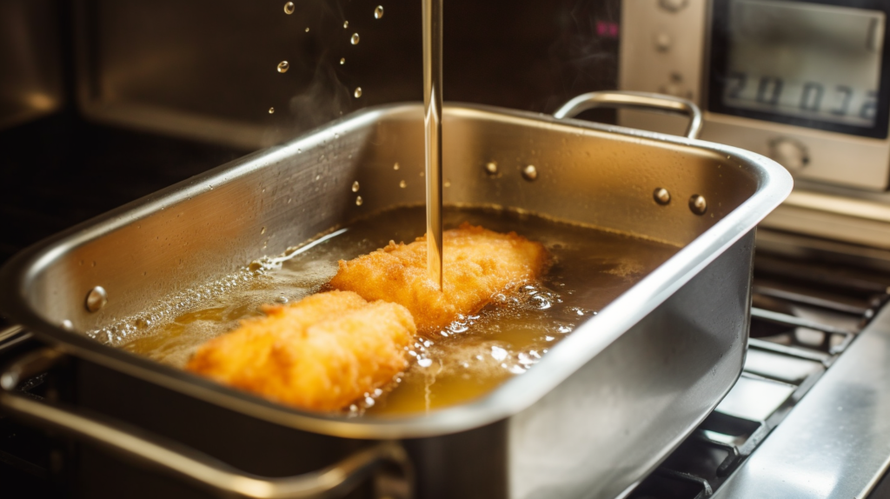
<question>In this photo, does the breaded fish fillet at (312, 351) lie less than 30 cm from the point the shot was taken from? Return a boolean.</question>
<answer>False</answer>
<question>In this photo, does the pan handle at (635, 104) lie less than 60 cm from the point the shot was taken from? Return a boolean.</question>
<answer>False</answer>
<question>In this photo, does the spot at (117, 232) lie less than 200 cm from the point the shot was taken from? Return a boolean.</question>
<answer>True</answer>
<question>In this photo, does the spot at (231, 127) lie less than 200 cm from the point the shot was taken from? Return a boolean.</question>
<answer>True</answer>
